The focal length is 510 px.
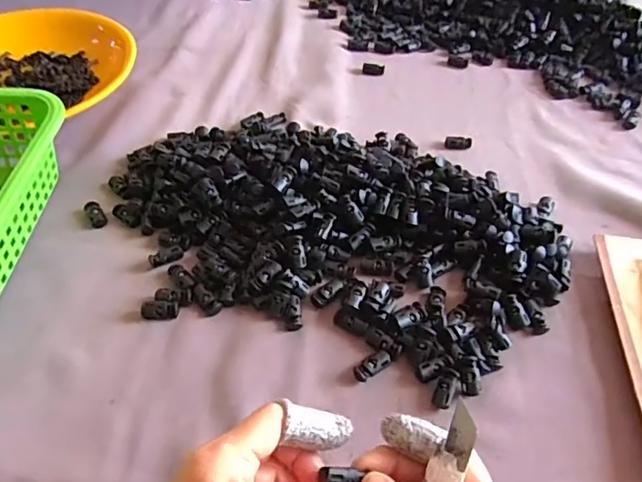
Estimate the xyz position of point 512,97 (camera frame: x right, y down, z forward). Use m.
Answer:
(0.225, -0.169, 0.602)

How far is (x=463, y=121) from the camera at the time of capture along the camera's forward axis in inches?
22.72

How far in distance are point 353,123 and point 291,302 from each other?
24.7 cm

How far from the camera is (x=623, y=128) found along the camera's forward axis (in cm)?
57.1

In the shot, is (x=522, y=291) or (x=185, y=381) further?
(x=522, y=291)

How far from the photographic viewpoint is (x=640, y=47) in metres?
0.627

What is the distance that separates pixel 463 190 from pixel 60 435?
1.206 feet

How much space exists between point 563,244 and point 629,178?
0.137 meters

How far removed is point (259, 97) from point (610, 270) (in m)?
0.401

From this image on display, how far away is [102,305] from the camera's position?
0.405 meters

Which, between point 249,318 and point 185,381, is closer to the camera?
point 185,381

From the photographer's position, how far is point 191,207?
0.448 meters

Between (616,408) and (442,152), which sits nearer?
(616,408)

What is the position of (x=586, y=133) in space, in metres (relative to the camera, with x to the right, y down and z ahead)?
(0.293, -0.119, 0.566)

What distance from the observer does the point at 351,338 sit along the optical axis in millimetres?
393

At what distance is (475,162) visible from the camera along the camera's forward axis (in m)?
0.527

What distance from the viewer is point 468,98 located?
60.5cm

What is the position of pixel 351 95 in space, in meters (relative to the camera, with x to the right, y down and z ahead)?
(0.036, -0.169, 0.596)

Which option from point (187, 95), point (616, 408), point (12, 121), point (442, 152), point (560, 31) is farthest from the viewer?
point (560, 31)

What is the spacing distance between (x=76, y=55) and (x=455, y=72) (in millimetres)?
466

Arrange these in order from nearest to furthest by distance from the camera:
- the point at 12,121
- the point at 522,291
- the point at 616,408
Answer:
the point at 616,408, the point at 522,291, the point at 12,121

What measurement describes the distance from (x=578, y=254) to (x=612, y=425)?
156 mm

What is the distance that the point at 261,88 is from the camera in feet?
1.980
